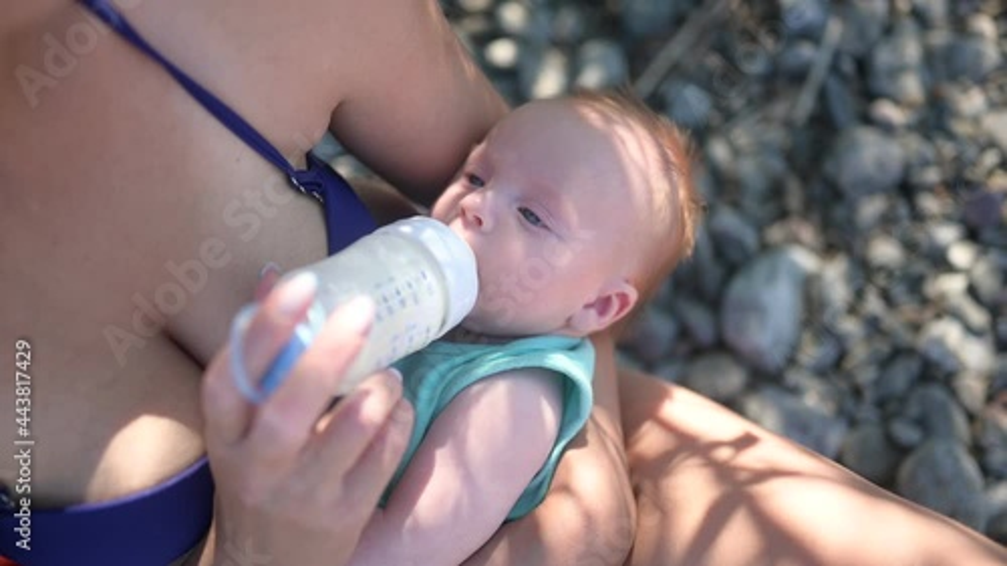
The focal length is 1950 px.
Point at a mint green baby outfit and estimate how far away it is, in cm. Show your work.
Location: (488, 361)
Endpoints: (403, 389), (591, 391)
Size in pixels = sqrt((591 - 403)**2 + (391 - 389)**2) = 188 px
Physical size ~ 10.4 cm
Distance = focal length * physical size / size in pixels = 1950 * 10.4 / 188 = 107.9 cm
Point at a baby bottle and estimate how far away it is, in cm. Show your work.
Location: (397, 291)
Endpoints: (238, 383), (468, 246)
Size in pixels = sqrt((468 - 238)**2 + (383 - 246)**2) = 268 px
Physical size ~ 12.9 cm
Distance = focal length * physical size / size in pixels = 1950 * 12.9 / 268 = 93.9 cm
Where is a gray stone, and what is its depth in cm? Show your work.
Location: (766, 307)
Endpoints: (752, 363), (782, 248)
Size in pixels = sqrt((782 - 752)**2 + (363 - 248)**2) = 119 px
Physical size ~ 9.0 cm
Distance = focal length * physical size / size in pixels = 1950 * 9.0 / 119 = 147.5 cm
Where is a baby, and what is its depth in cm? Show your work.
Location: (530, 311)
Endpoints: (417, 560), (627, 97)
Size in pixels = sqrt((627 - 417)**2 + (560 - 97)**2) = 508 px
Physical size ~ 28.7 cm
Distance = focal length * physical size / size in pixels = 1950 * 28.7 / 508 = 110.2 cm
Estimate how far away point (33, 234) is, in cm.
100.2
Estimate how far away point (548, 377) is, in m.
1.100
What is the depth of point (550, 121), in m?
1.130
